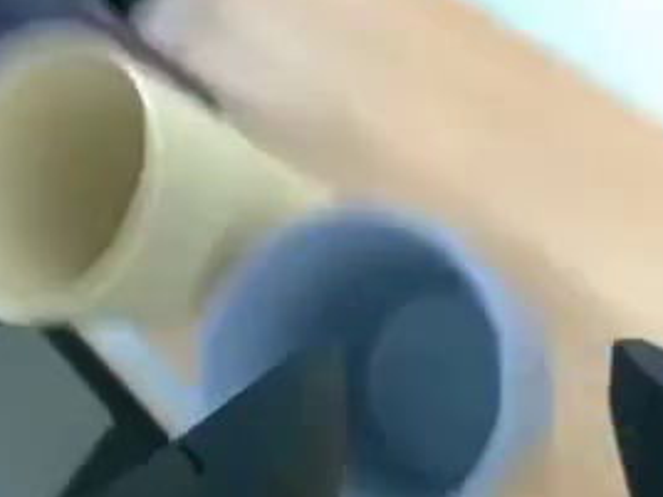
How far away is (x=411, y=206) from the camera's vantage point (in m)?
0.31

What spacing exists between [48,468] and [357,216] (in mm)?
1688

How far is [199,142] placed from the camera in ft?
0.72

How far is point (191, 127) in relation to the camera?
0.717ft

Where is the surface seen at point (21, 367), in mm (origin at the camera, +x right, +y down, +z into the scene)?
(-658, 254, 1811)

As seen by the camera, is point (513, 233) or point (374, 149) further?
point (374, 149)

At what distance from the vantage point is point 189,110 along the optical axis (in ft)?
0.74

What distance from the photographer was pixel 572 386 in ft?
0.89

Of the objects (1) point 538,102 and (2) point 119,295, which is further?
(1) point 538,102

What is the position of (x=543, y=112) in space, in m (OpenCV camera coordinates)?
(0.079, -0.051, 0.294)

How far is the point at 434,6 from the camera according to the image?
322 millimetres

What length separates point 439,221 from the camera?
0.31 metres

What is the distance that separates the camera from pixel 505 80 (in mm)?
303

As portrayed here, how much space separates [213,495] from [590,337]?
0.23 meters

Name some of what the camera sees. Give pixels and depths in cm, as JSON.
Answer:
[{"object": "lavender mug", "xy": [374, 374], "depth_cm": 29.0}]

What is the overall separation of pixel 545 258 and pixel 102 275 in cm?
15.6

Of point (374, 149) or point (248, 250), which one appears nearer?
point (248, 250)

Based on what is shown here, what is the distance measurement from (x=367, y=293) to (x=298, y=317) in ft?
0.10
